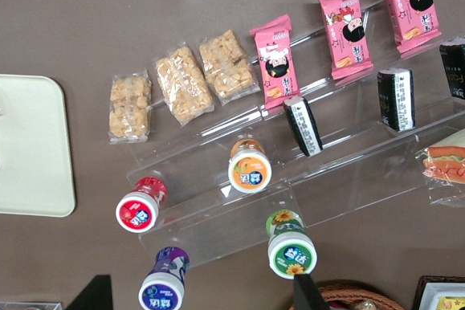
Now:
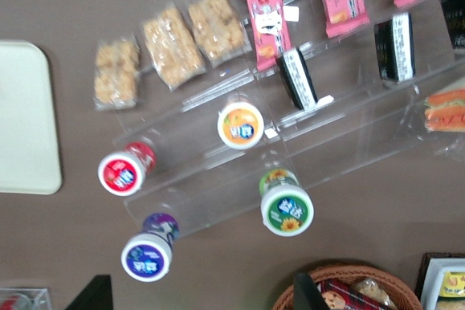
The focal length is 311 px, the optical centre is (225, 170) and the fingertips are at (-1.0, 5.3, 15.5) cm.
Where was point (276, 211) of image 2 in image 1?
[282, 257]
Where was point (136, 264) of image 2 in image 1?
[152, 301]
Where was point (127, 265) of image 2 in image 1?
[143, 301]
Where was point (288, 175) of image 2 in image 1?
[293, 217]
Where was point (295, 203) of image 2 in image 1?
[299, 251]
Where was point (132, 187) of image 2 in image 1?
[147, 225]
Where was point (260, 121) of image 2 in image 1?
[268, 168]
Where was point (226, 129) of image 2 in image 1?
[235, 175]
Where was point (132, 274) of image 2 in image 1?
[148, 309]
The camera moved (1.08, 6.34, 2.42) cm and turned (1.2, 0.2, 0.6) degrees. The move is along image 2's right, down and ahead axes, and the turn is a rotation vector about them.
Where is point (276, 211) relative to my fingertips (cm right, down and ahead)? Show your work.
Same point in image 1: (282, 257)
Lens distortion: small
With the camera's turn undone = (282, 257) rotated by (-1.2, -0.2, -0.6) degrees = (282, 263)
Disparity in y = 263 - 211 = 52 px
Pixels from centre = 263 - 170 = 93 px
Depth = (focal length * move down - pixels from centre * move ahead) / disparity = (311 * 6.34 - 93 * 2.42) / 52 = (1971.74 - 225.06) / 52 = 1746.68 / 52 = 33.6 cm
Right of the camera = (x - centre x) * depth / focal length = (276 - 225) * 33.6 / 311 = 5.5 cm
Down from the camera = (y - centre y) * depth / focal length = (211 - 170) * 33.6 / 311 = 4.4 cm
From the fingertips = (right, down, depth) - fingertips = (5.5, 4.4, 33.6) - (-1.0, 5.3, 15.5) = (6.5, -0.9, 18.1) cm
Between the fingers? no
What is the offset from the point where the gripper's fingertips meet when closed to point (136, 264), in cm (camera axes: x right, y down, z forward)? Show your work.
Same point in image 1: (152, 301)
Lens distortion: small
With the camera's turn undone = (152, 301) rotated by (-1.2, -0.2, -0.6) degrees = (152, 310)
Disparity in y = 310 - 264 = 46 px
Pixels from centre = 310 - 170 = 140 px
Depth = (focal length * move down - pixels from centre * move ahead) / disparity = (311 * 6.34 - 140 * 2.42) / 46 = (1971.74 - 338.8) / 46 = 1632.94 / 46 = 35.5 cm
Right of the camera = (x - centre x) * depth / focal length = (136 - 225) * 35.5 / 311 = -10.2 cm
Down from the camera = (y - centre y) * depth / focal length = (264 - 170) * 35.5 / 311 = 10.7 cm
From the fingertips = (right, down, depth) - fingertips = (-10.2, 10.7, 35.5) - (-1.0, 5.3, 15.5) = (-9.2, 5.4, 20.0) cm
Between the fingers? no
